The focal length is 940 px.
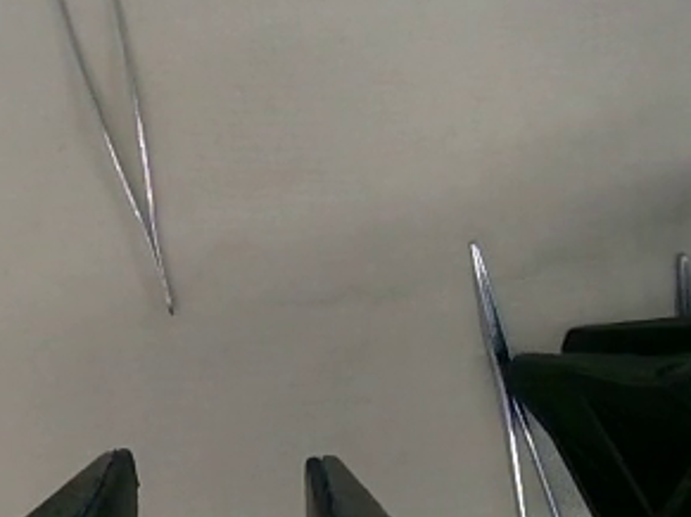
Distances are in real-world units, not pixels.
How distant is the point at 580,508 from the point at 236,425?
0.14 m

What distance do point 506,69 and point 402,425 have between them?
0.14m

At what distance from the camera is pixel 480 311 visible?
14.04 inches

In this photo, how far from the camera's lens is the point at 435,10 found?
35.5 cm

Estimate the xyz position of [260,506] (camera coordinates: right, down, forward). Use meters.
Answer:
(-0.032, 0.093, 0.344)

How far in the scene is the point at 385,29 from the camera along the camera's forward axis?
1.156 ft

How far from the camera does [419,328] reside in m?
0.35

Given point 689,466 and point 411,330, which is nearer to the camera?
point 689,466

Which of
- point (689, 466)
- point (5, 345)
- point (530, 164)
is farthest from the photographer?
point (530, 164)

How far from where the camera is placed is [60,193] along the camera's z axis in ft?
1.10

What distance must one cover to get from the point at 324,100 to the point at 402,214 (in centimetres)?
5.0

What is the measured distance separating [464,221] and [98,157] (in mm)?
136

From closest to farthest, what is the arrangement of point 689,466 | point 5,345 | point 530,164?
point 689,466 → point 5,345 → point 530,164

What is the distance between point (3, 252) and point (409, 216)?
0.15m

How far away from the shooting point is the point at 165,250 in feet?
1.11

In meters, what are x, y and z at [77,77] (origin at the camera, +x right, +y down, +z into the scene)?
(-0.096, -0.065, 0.336)

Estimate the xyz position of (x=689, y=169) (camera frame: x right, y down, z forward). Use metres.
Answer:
(0.128, -0.032, 0.368)

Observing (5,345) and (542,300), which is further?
(542,300)

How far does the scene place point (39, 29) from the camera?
1.097ft

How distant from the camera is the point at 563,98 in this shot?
0.36m

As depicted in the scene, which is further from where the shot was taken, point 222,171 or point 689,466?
point 222,171

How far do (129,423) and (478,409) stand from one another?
131 mm

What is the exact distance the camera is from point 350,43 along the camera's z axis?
350 mm
